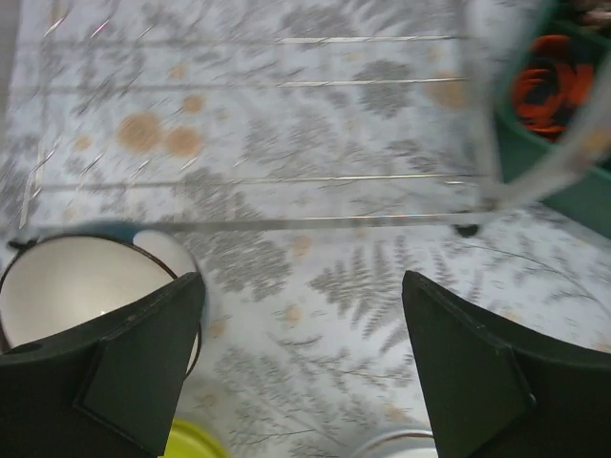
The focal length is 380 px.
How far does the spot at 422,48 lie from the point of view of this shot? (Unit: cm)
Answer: 36.2
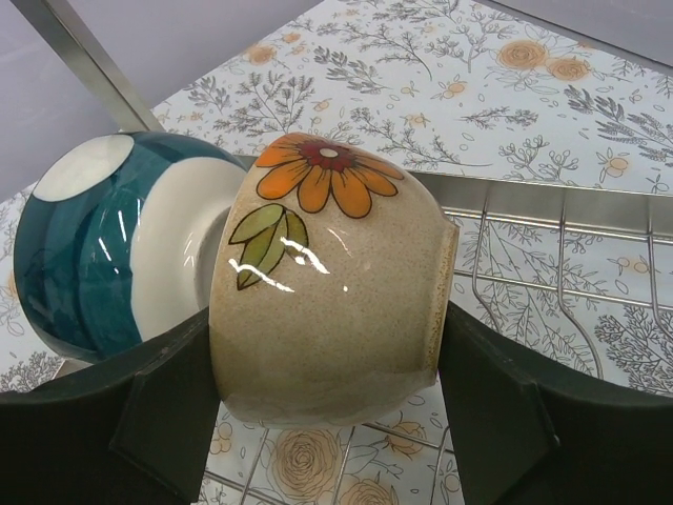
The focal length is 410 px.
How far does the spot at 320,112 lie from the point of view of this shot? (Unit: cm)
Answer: 36.7
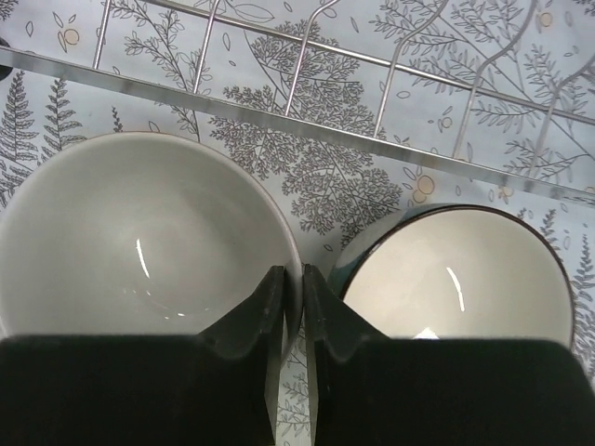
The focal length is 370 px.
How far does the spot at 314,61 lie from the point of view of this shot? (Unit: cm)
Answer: 19.6
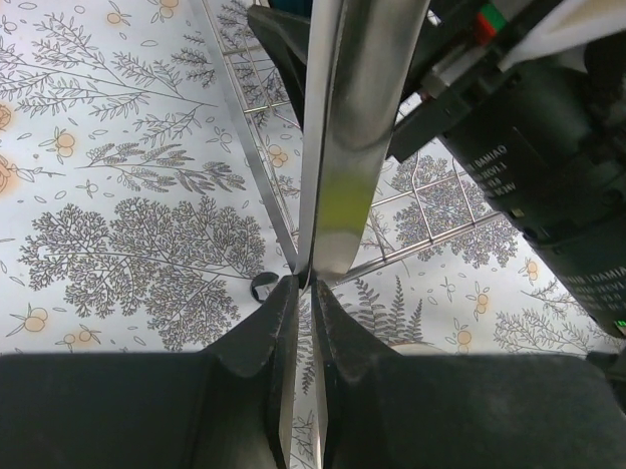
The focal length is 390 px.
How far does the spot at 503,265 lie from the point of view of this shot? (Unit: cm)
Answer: 34.1
